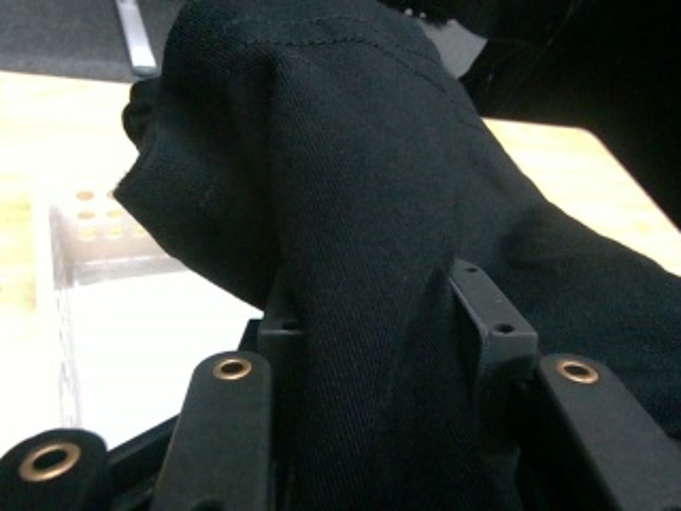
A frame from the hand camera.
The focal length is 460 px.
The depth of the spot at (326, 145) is 8.7 cm.
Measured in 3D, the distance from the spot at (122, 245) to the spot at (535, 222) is 23.8 cm.
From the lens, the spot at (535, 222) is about 16.2 cm away.
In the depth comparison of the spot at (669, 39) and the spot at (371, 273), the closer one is the spot at (371, 273).
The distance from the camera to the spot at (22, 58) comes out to 127.6 cm.
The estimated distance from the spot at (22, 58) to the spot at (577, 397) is 163.5 cm.
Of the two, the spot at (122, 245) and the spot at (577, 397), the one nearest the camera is the spot at (577, 397).
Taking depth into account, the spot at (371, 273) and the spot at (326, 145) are 2.6 cm apart.
